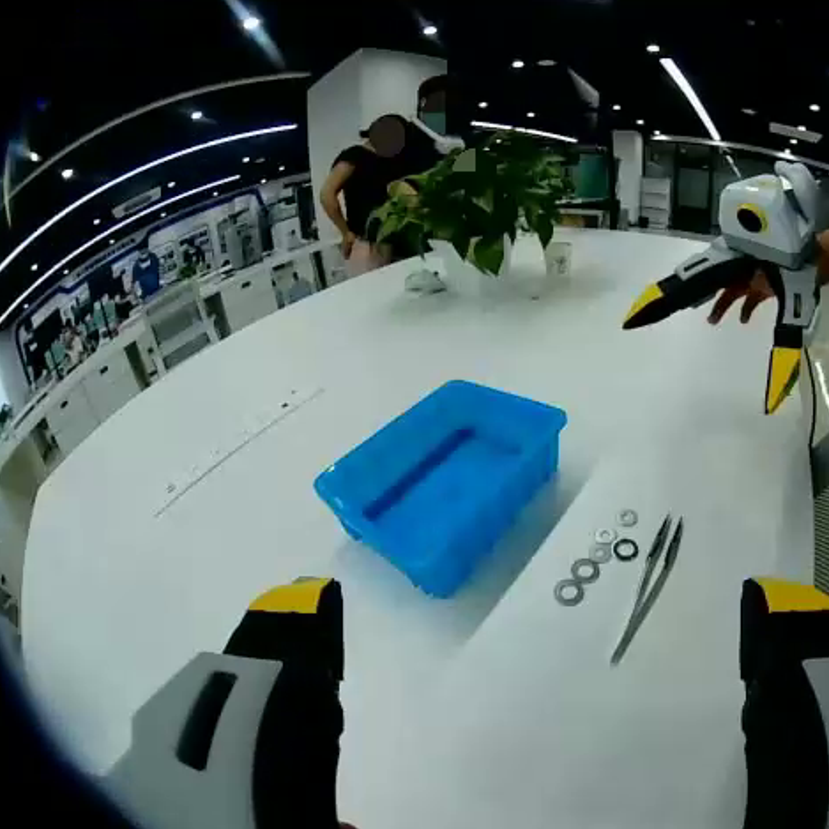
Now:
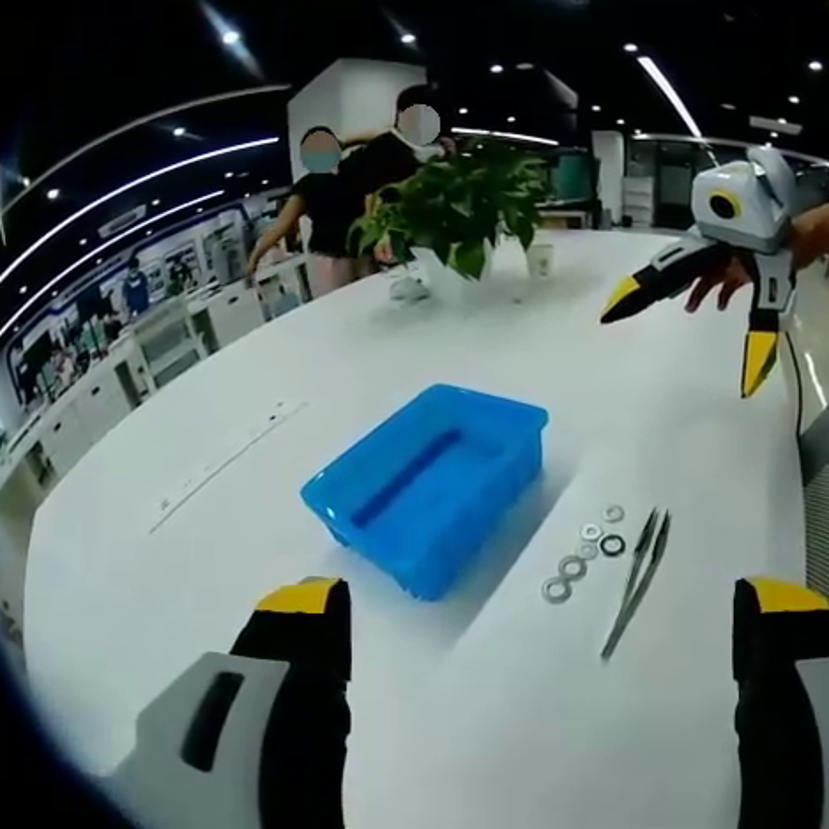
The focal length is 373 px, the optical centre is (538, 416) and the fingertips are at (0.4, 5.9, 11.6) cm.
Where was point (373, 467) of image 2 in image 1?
[389, 460]
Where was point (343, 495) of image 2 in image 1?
[357, 488]
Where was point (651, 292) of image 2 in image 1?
[674, 301]
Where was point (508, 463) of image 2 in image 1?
[525, 463]
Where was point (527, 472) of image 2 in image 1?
[542, 473]
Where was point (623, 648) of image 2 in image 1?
[633, 650]
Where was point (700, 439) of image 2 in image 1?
[716, 448]
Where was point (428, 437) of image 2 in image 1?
[444, 432]
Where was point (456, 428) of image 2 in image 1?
[473, 425]
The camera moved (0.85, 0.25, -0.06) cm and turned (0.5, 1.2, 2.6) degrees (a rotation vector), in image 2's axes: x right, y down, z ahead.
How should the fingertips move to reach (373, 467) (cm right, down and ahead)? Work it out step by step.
Same point in image 1: (389, 460)
Lens distortion: small
Corrected for the turn = (389, 460) rotated by (-0.5, -1.2, -2.6) degrees = (382, 471)
Disparity in x = 382 − 373 = 9 px, too small to triangulate
Depth by eye ≈ 28.3 cm
Right of the camera ≈ -13.5 cm
Down from the camera ≈ 4.2 cm
Offset = (right, down, depth) − fingertips = (-13.5, 4.2, 28.3) − (0.4, 5.9, 11.6) = (-13.9, -1.7, 16.7) cm
Is that point where the fingertips would close? no
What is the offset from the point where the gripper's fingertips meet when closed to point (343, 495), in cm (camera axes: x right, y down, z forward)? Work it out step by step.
Same point in image 1: (357, 488)
Lens distortion: too large to triangulate
Depth by eye ≈ 25.8 cm
Right of the camera ≈ -15.2 cm
Down from the camera ≈ 6.2 cm
Offset = (right, down, depth) − fingertips = (-15.2, 6.2, 25.8) − (0.4, 5.9, 11.6) = (-15.6, 0.3, 14.2) cm
Is that point where the fingertips would close? no
